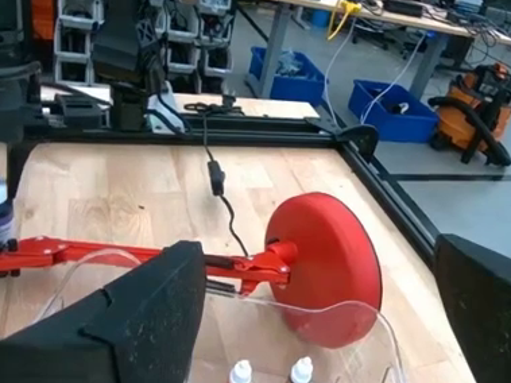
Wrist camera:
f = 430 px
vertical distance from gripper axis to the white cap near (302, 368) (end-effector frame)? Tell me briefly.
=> Around 23.8 centimeters down, I think.
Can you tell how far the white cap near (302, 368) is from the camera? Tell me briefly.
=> That's 38.2 centimeters.
